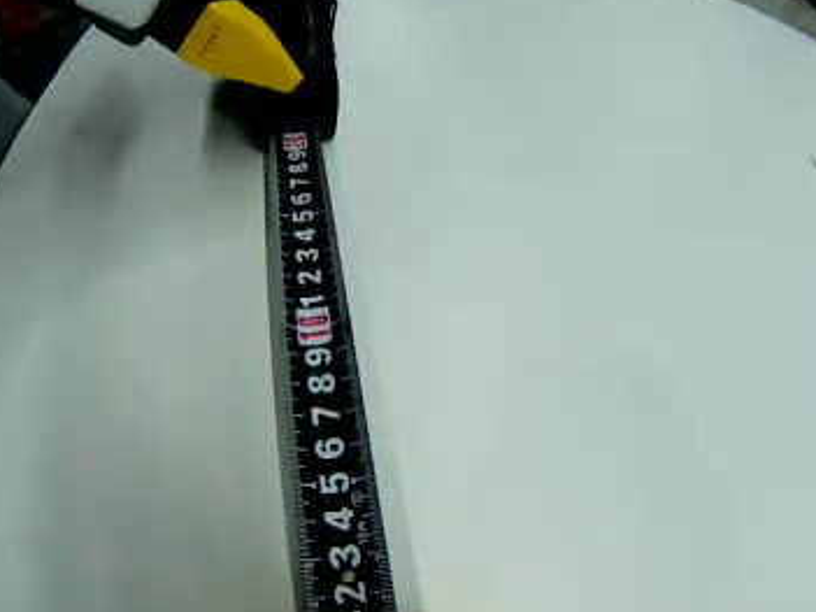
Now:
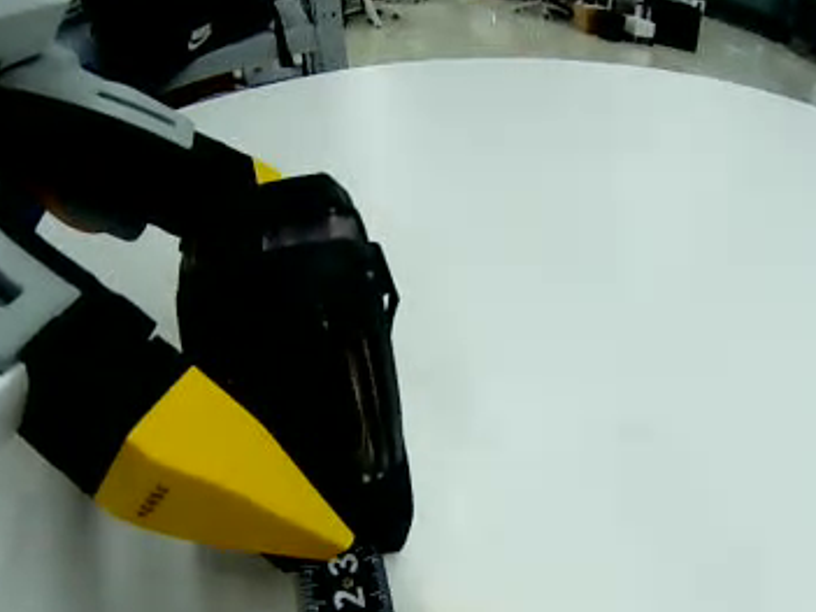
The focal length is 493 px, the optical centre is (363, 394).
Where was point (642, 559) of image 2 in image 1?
[495, 165]
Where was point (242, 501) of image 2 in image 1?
[248, 40]
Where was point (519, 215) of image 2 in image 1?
[446, 21]
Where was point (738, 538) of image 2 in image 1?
[576, 173]
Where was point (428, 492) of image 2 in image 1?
[353, 125]
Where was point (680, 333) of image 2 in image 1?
[550, 82]
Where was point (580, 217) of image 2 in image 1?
[492, 26]
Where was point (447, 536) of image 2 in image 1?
[362, 143]
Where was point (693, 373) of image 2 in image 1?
[555, 99]
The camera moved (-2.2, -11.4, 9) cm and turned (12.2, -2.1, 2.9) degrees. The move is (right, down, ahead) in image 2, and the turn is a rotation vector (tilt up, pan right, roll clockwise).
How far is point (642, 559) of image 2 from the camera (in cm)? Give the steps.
Same point in image 1: (495, 165)
Lens distortion: too large to triangulate
Estimated depth ≈ 12.8 cm
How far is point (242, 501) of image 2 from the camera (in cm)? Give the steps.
Same point in image 1: (248, 40)
Lens distortion: too large to triangulate
Estimated depth ≈ 8.1 cm
